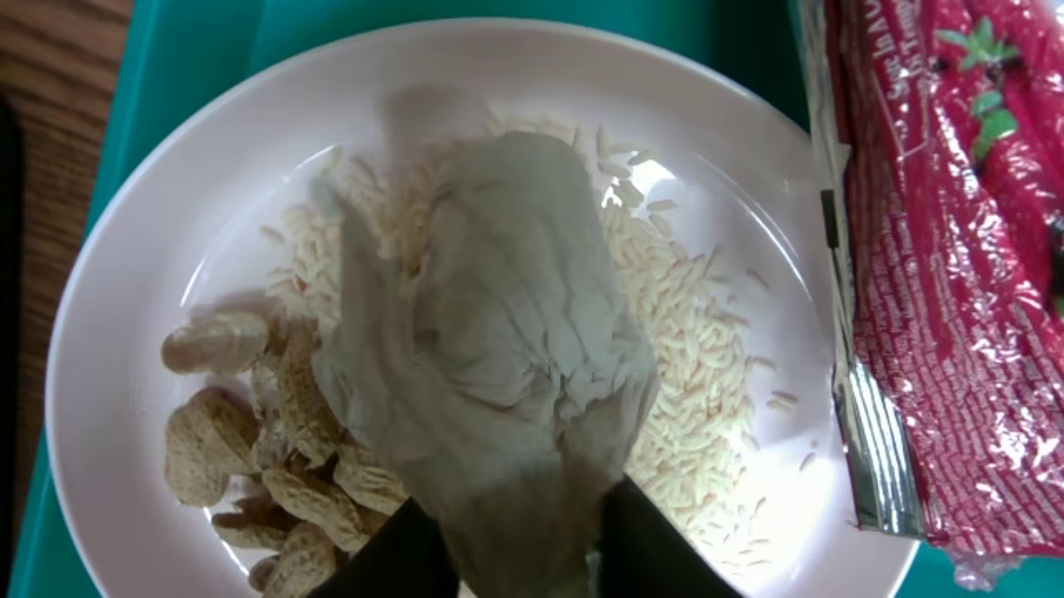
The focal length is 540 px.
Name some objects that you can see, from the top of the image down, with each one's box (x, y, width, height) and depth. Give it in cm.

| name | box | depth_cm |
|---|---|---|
| teal tray | [8, 0, 1056, 598] | 10.0 |
| red snack package | [803, 0, 261, 566] | 7.0 |
| white plate | [47, 20, 867, 578] | 10.7 |
| peanut | [161, 311, 108, 64] | 11.8 |
| peanut | [276, 319, 66, 148] | 11.4 |
| peanut | [188, 387, 70, 88] | 12.1 |
| peanut | [165, 407, 63, 100] | 12.7 |
| peanut | [332, 442, 75, 73] | 11.1 |
| peanut | [263, 468, 106, 83] | 11.4 |
| peanut | [211, 513, 77, 38] | 12.0 |
| peanut | [263, 523, 74, 75] | 11.9 |

